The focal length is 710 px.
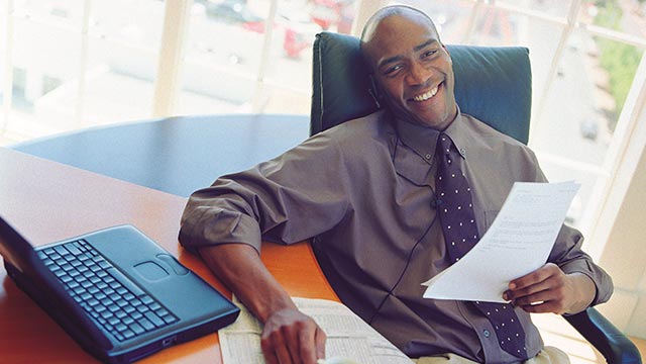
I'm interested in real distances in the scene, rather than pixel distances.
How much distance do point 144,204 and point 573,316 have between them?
938 millimetres

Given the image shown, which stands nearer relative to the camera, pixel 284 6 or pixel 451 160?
pixel 451 160

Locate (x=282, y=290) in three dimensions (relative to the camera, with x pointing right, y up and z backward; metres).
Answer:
(-0.06, -0.17, -1.12)

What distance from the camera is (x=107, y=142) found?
5.83ft

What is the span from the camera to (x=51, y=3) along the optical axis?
3029mm

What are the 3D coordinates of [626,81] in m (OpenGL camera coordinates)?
(1.11, 0.37, -2.61)

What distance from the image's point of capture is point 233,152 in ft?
6.40

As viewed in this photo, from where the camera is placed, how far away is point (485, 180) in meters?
1.59

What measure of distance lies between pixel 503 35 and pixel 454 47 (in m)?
0.87

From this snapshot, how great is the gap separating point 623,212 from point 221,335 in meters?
1.96

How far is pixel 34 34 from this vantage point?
311 centimetres

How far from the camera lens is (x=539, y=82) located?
2.65m

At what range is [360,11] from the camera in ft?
8.59

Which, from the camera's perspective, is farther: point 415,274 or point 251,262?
point 415,274

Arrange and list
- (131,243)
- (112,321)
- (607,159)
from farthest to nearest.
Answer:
(607,159)
(131,243)
(112,321)

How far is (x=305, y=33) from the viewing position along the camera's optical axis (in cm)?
279

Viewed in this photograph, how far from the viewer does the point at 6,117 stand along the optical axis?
10.7ft

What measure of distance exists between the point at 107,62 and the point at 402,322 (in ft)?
7.08

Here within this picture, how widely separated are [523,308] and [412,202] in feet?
0.98

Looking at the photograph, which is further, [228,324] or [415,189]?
[415,189]

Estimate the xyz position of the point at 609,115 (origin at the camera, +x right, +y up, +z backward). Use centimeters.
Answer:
(108, 25, -269)

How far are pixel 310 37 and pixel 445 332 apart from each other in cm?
166

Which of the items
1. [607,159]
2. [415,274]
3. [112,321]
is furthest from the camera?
[607,159]
